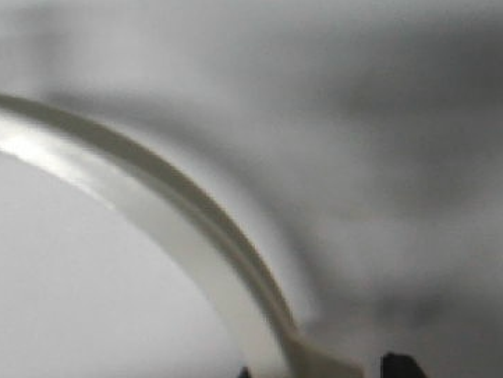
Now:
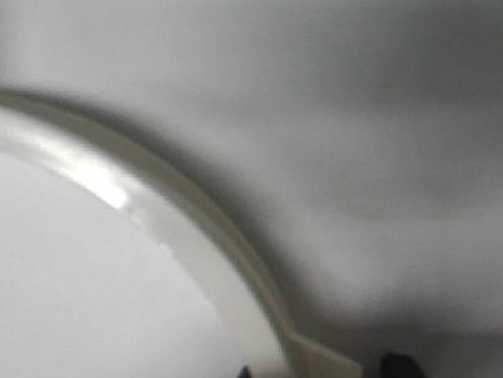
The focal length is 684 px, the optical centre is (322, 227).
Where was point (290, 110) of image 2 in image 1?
[287, 121]
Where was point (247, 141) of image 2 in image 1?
[248, 149]
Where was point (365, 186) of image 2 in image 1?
[354, 189]
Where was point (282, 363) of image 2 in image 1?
moved
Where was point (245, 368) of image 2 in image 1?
on the gripper
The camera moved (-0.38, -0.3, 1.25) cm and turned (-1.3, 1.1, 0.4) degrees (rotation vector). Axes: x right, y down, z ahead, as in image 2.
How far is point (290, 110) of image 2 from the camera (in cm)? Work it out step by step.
Match in image 1: (287, 121)
Lens distortion: small
Without the rotation = (287, 121) rotated by (1.3, -1.1, -0.4) degrees = (273, 105)
Disparity in x = 273 - 290 = -17 px
Pixels from centre = 273 - 322 = -49 px
Depth = (focal length * move right - pixels from centre * move ahead) / disparity = (684 * (-0.38) - (-49) * 1.25) / (-17) = (-259.92 - (-61.25)) / (-17) = -198.67 / (-17) = 11.7 cm
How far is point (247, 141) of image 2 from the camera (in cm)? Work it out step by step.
Match in image 1: (248, 149)
Lens distortion: small
Without the rotation = (248, 149) rotated by (1.3, -1.1, -0.4) degrees = (234, 134)
Disparity in x = 234 - 247 = -13 px
Pixels from centre = 234 - 322 = -88 px
Depth = (focal length * move right - pixels from centre * move ahead) / disparity = (684 * (-0.38) - (-88) * 1.25) / (-13) = (-259.92 - (-110)) / (-13) = -149.92 / (-13) = 11.5 cm
